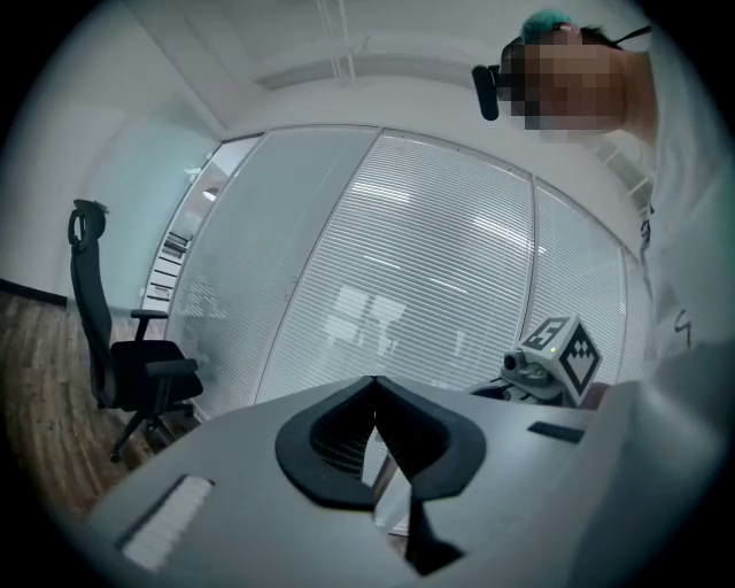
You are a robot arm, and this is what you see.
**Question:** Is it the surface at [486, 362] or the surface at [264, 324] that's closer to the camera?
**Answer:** surface at [486, 362]

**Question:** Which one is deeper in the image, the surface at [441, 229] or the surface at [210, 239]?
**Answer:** surface at [210, 239]

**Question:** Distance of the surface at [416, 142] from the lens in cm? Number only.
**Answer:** 93.5

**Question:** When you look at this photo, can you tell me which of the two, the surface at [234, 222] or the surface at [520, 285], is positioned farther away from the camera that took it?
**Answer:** surface at [234, 222]

